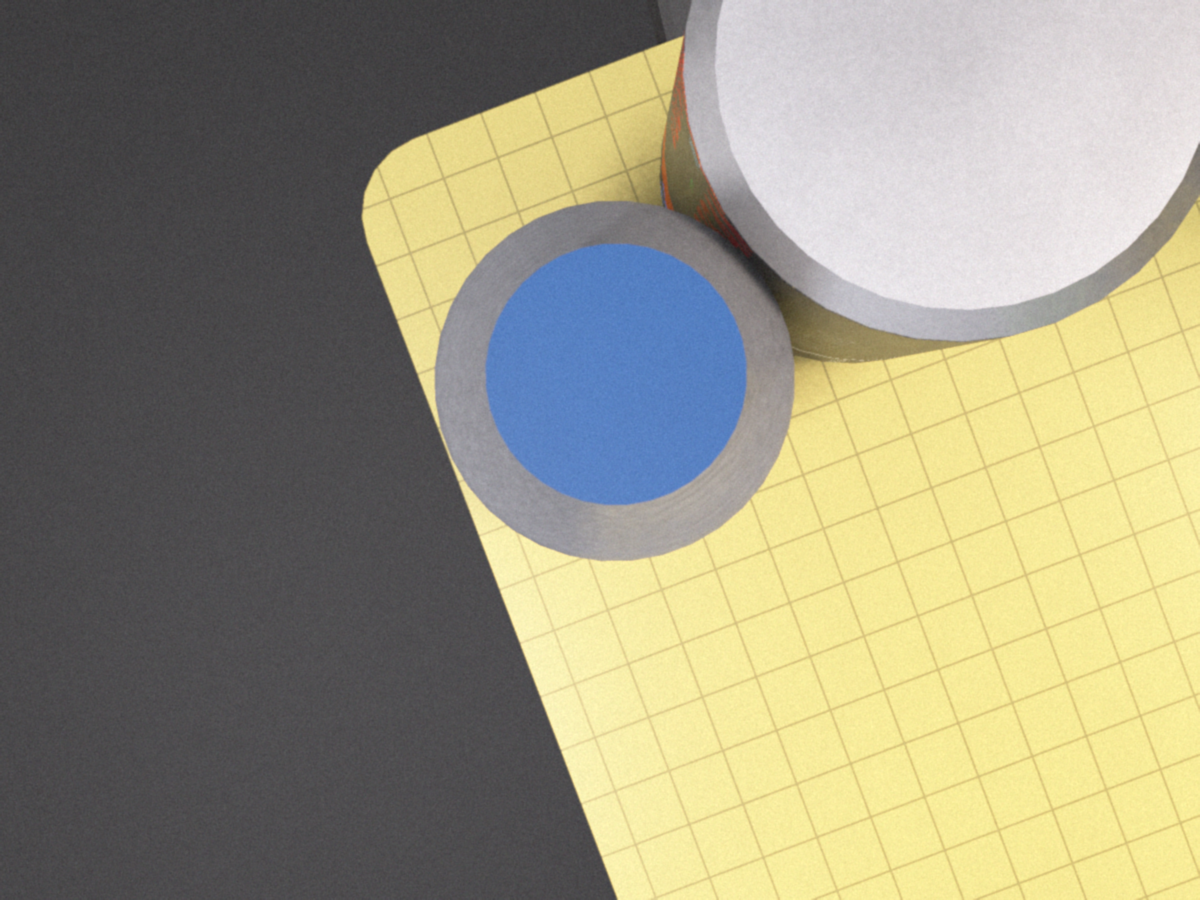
**Question:** Is the gap between the camera and pixel [714, 493] smaller than 15 centimeters?
[A] Yes
[B] No
**Answer:** [B] No

**Question:** In three-dimensional space, how far apart are the bottle @ [614, 381] and pixel [341, 376]?
[A] 43.7 centimeters
[B] 97.9 centimeters
[C] 146.6 centimeters
[D] 65.4 centimeters
**Answer:** [B] 97.9 centimeters

**Question:** Tell me if the bottle @ [614, 381] is beyond 10 centimeters from the camera.
[A] Yes
[B] No
**Answer:** [A] Yes

**Question:** What is the range offset of pixel [435, 435] behind pixel [679, 684]?
[A] 124.4 centimeters
[B] 82.0 centimeters
**Answer:** [B] 82.0 centimeters

